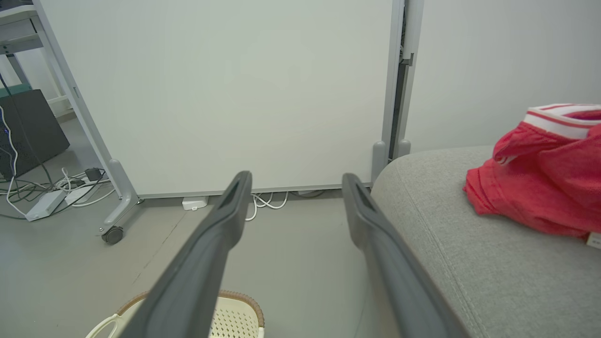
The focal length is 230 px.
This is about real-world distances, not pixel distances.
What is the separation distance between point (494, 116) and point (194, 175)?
1.022 metres

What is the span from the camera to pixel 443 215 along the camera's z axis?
0.298 m

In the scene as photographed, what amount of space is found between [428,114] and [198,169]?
0.797m

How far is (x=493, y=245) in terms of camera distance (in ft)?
0.788

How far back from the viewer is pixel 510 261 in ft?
0.723

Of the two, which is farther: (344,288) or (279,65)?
(279,65)

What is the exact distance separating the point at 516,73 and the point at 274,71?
2.250ft

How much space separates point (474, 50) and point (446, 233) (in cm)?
59.3

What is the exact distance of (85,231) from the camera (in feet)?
2.838

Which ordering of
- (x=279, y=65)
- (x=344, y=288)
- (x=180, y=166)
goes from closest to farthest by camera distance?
(x=344, y=288) → (x=279, y=65) → (x=180, y=166)

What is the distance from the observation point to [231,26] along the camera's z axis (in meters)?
0.607

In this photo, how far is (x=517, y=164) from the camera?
0.830 feet

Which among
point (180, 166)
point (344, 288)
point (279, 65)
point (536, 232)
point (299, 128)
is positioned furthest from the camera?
point (180, 166)

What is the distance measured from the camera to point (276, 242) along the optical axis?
739mm

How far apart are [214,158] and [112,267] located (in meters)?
0.465

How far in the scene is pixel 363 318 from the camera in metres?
0.516

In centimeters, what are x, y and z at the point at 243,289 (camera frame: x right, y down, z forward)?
(-14.4, 32.4, 60.5)

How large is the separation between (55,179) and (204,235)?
1896mm

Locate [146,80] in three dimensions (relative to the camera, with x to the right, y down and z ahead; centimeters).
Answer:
(-46.3, -26.4, 68.9)

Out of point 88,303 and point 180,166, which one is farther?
point 180,166

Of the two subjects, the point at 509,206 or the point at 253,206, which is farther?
the point at 253,206

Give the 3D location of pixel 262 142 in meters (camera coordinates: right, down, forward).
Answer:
(-0.121, -0.085, 0.773)

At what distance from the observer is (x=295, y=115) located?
72.2cm
